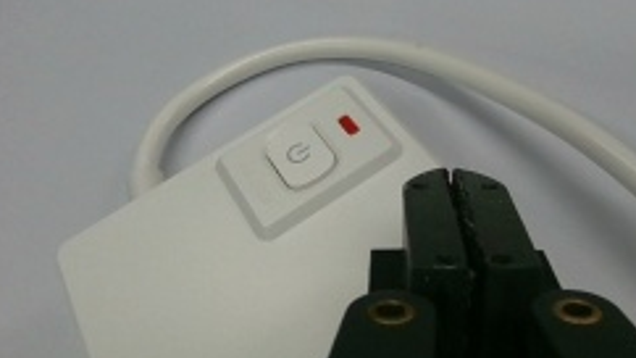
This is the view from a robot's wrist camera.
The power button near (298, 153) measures 1.2 cm across.
